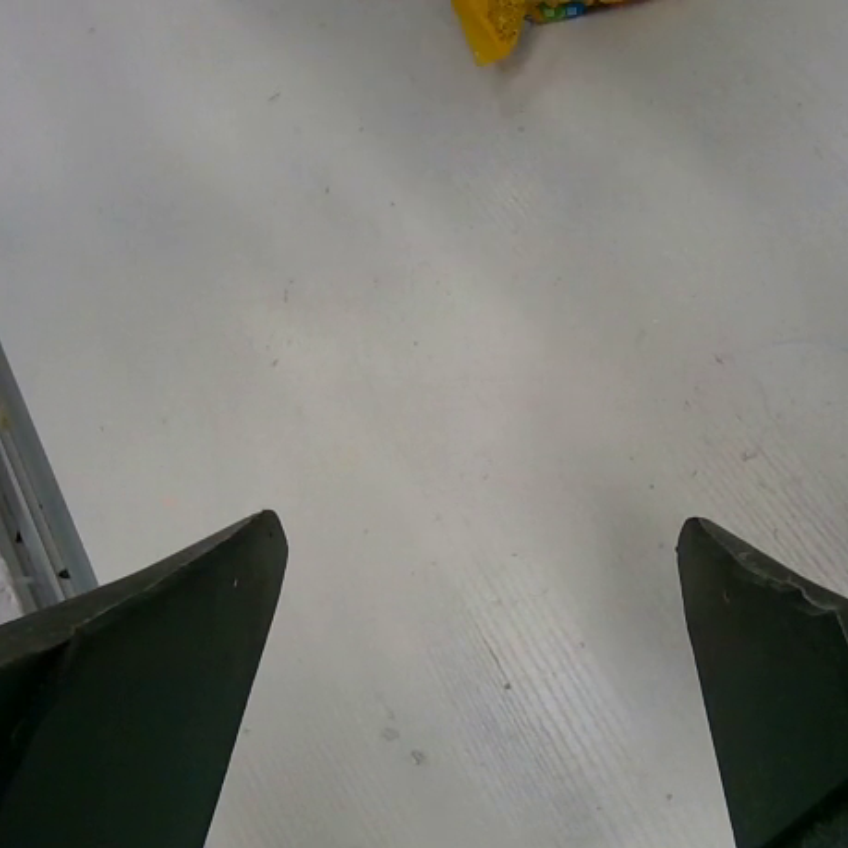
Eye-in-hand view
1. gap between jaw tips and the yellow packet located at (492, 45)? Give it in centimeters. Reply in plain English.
Around 26.0 cm, I'd say.
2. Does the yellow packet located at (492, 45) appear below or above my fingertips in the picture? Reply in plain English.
The yellow packet located at (492, 45) appears above the fingertips in the picture.
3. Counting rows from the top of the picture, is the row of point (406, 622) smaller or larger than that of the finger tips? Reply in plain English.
The row number is larger for point (406, 622).
